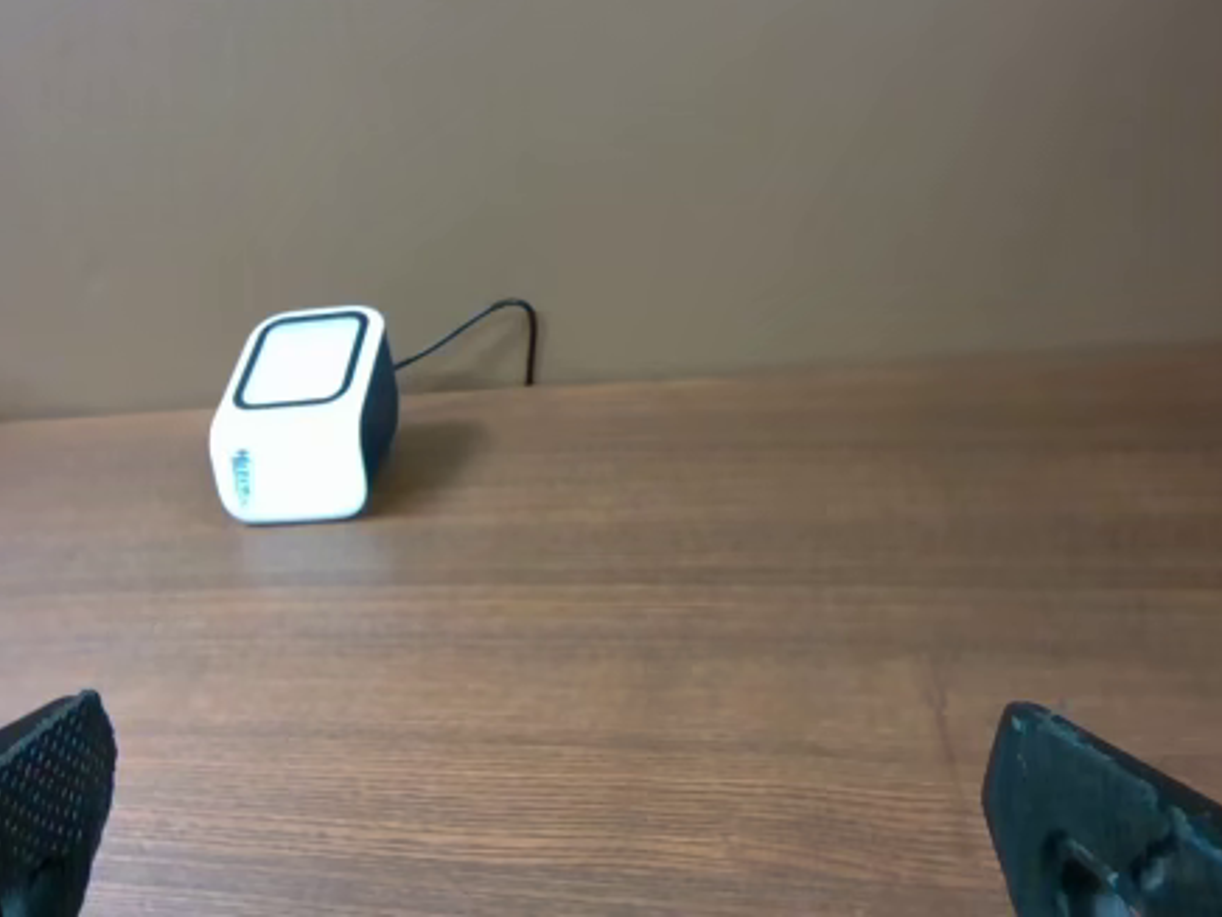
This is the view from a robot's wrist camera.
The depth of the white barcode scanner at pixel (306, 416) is 50.0 cm.
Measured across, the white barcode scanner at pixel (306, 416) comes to 10.2 cm.
